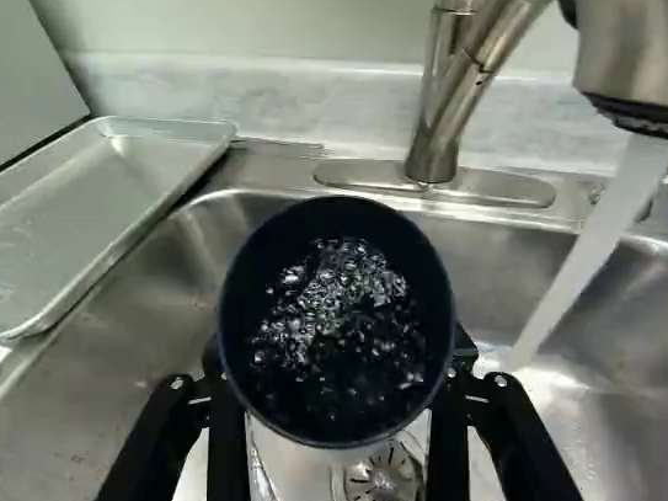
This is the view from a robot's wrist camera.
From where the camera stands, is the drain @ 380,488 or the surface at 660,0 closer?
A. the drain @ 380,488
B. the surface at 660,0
B.

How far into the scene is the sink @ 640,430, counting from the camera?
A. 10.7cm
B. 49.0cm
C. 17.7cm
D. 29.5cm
D.

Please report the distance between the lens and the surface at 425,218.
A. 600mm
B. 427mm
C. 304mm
C.

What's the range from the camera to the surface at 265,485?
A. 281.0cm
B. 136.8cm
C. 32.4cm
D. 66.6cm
C.

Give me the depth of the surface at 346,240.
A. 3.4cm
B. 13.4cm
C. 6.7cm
B.

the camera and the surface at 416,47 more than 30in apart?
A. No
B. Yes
A.

